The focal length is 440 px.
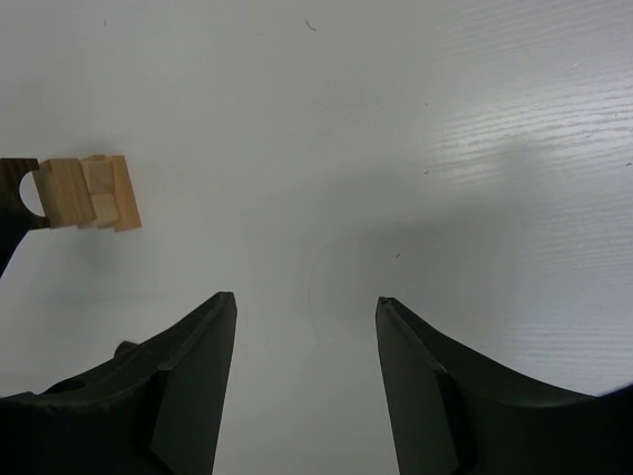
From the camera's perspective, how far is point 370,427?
1.247 feet

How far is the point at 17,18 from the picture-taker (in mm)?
470

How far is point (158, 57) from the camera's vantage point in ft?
1.324

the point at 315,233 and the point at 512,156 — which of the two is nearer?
the point at 512,156

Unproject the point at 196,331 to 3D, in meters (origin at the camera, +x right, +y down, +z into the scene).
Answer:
(-0.029, 0.023, 0.104)

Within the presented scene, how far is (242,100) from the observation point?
0.377 m

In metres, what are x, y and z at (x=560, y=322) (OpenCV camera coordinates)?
(0.171, 0.060, 0.307)

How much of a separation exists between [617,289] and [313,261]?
0.220 metres

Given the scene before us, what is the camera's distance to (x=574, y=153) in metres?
0.287

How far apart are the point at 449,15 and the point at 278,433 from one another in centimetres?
38.6

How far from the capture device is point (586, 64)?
27.6 centimetres

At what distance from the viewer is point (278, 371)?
41.0 cm

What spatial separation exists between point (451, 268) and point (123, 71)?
1.170 feet

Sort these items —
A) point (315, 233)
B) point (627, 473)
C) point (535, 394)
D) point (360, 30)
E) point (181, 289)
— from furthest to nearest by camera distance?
point (181, 289)
point (315, 233)
point (360, 30)
point (535, 394)
point (627, 473)

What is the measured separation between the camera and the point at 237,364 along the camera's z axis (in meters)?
0.427

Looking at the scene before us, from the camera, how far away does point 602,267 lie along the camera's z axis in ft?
0.954

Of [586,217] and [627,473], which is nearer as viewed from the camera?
[627,473]

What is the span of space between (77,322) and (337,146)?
15.23 inches

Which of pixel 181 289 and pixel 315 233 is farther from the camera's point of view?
pixel 181 289

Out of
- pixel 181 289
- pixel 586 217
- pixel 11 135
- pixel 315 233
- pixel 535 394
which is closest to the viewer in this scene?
pixel 535 394

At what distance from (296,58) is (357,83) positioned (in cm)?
5.5

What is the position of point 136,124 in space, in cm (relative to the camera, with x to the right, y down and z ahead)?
(-17.7, -11.1, 42.8)

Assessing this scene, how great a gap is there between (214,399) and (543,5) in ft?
0.998
